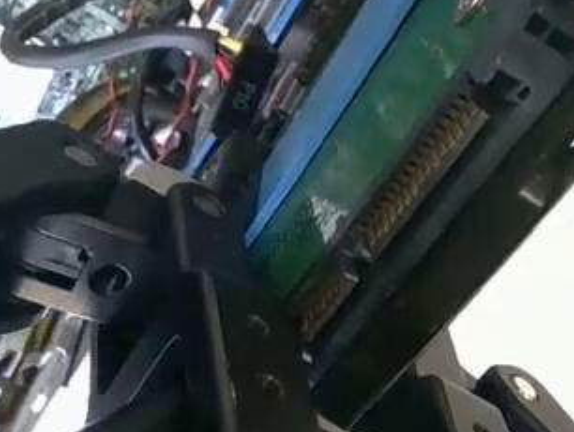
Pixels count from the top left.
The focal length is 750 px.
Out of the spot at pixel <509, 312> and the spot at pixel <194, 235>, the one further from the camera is the spot at pixel <509, 312>.
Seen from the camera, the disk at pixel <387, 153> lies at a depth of 109 mm.
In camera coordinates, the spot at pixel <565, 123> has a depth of 93 mm.
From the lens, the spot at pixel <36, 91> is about 360 mm away.
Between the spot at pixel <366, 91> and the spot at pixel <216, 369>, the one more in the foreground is the spot at pixel <216, 369>.
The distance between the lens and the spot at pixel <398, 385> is 112 mm.
